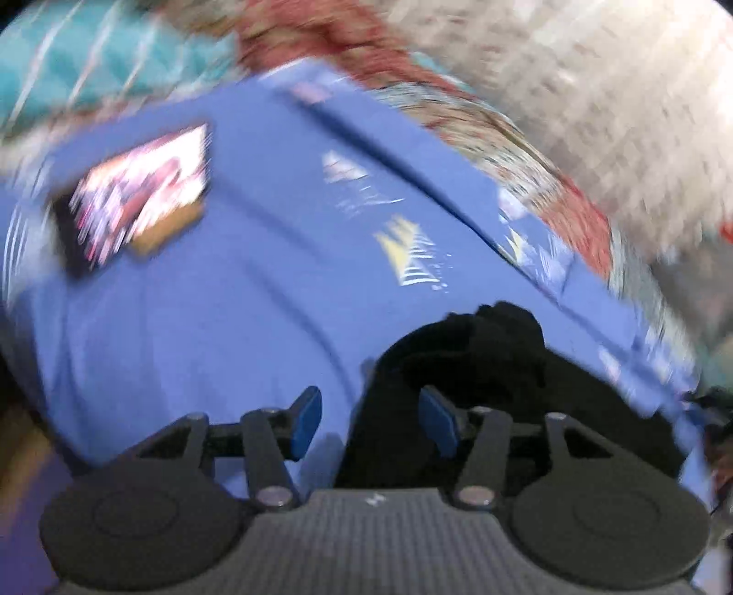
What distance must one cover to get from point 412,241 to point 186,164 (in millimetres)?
277

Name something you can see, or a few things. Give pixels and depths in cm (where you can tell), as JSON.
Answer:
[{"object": "blue bedsheet", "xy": [229, 329], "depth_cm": 22.2}, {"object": "black pants", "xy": [485, 366]}, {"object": "lit phone", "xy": [142, 201], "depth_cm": 21.1}]

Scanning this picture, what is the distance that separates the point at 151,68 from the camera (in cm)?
33.0

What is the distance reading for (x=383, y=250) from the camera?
365 mm

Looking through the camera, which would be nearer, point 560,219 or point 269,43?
point 269,43

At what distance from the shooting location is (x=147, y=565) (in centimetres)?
3.4

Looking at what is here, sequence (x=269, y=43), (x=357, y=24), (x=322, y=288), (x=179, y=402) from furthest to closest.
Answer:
(x=357, y=24), (x=269, y=43), (x=322, y=288), (x=179, y=402)

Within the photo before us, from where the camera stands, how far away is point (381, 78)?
26.04 inches

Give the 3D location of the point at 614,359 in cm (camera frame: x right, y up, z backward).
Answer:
(50.2, -9.5, -59.0)

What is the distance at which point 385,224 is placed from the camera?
40.8 centimetres

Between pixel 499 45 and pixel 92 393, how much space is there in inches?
58.16

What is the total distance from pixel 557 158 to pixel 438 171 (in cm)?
96.8

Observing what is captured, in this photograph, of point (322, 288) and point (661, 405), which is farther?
point (661, 405)

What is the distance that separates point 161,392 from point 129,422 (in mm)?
28

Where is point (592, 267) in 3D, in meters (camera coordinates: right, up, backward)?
(0.491, 0.106, -0.660)

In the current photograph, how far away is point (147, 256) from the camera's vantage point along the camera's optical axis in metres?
0.223

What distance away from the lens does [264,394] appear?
7.87 inches

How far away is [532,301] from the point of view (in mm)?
523
